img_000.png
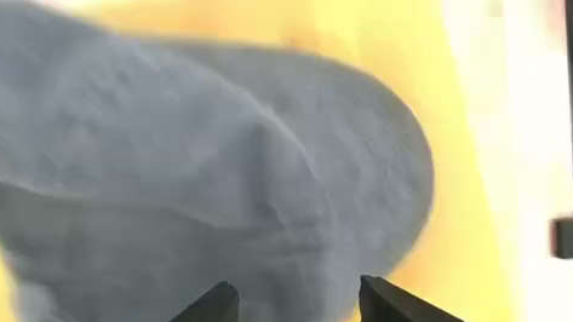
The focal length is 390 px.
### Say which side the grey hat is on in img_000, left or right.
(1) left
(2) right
1

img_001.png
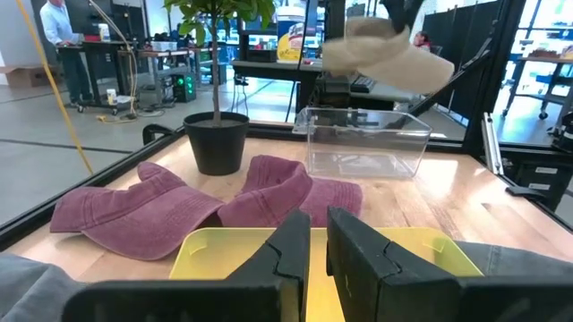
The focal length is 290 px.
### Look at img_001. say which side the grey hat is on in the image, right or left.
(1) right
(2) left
2

